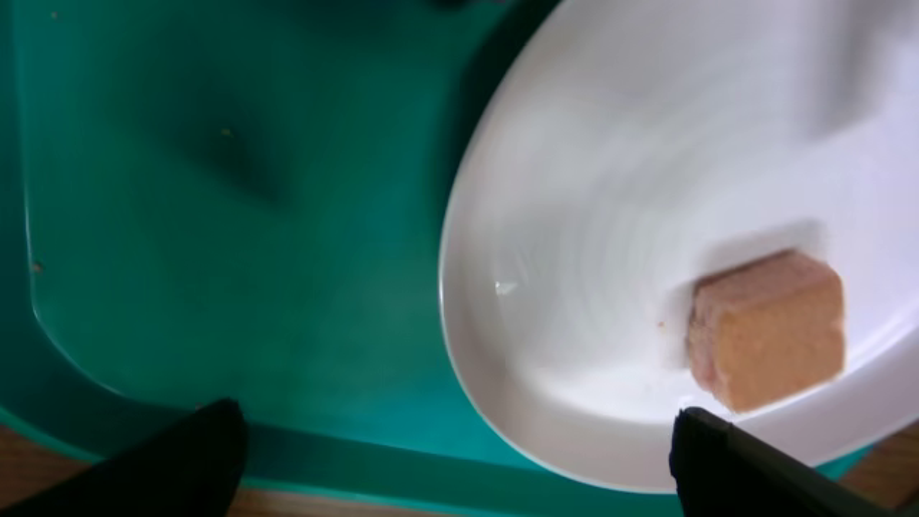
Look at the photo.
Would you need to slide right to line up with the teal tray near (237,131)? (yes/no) no
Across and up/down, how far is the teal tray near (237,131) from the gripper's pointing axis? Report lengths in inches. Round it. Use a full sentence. The sideways and vertical offset from the gripper's axis to the teal tray near (237,131) is 2 inches left and 2 inches up.
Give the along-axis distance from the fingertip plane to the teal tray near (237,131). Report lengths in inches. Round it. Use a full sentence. The approach depth from the fingertips to the teal tray near (237,131) is about 2 inches.
